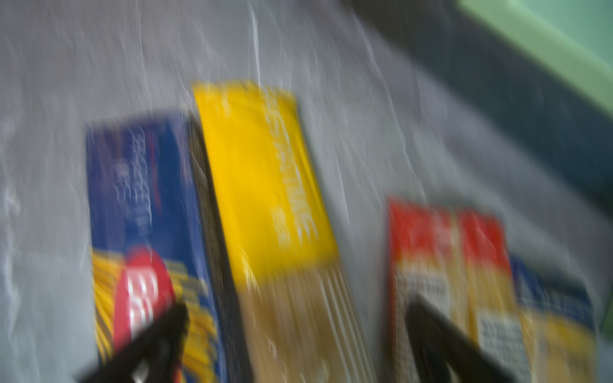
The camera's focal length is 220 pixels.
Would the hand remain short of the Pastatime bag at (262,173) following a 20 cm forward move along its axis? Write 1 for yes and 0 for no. 0
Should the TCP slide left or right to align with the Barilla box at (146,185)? Left.
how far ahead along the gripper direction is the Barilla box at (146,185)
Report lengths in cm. 6.8 cm.
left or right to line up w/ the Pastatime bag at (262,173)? Left.
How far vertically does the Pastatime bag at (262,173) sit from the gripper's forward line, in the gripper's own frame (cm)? Up: 2.3 cm.
